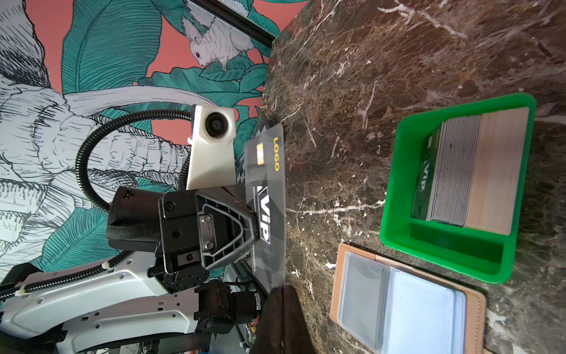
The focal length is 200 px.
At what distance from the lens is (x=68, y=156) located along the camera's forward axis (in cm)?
51.9

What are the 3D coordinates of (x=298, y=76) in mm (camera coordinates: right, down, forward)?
(47, -259, 512)

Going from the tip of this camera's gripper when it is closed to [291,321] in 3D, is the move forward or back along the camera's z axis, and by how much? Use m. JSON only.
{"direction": "back", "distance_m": 0.025}

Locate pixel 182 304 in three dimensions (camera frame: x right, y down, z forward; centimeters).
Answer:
(-18.9, 21.6, 38.0)

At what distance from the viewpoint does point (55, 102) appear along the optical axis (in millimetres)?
499

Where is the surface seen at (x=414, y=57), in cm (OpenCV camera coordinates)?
(17.3, -15.4, 25.8)

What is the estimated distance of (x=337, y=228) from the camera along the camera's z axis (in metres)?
0.319

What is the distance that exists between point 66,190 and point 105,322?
40.2cm

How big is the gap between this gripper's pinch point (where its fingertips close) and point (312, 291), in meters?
0.283

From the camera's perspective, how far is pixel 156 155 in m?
0.611

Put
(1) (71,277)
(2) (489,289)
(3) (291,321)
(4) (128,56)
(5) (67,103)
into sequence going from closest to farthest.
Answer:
1. (3) (291,321)
2. (2) (489,289)
3. (1) (71,277)
4. (5) (67,103)
5. (4) (128,56)

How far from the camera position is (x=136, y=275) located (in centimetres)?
26.2

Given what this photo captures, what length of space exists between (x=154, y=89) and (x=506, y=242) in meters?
0.770

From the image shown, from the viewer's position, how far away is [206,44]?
659mm

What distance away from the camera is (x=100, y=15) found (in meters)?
0.526

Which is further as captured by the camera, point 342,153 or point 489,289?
point 342,153

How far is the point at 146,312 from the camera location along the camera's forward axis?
34.8cm

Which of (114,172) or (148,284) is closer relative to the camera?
(148,284)

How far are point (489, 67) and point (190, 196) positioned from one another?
305 millimetres

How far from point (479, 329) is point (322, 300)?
19.6 cm

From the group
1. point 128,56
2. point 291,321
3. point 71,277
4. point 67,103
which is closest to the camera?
point 291,321

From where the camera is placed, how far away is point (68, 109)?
0.511 metres

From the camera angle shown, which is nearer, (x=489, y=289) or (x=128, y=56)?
(x=489, y=289)

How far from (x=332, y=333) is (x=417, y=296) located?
0.149 m

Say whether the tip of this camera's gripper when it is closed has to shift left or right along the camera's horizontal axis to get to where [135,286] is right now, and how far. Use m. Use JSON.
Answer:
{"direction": "left", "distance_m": 0.192}

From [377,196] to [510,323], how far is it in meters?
0.152

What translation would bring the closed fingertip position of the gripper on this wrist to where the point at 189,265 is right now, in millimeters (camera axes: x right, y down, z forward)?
(-82, 19, 86)
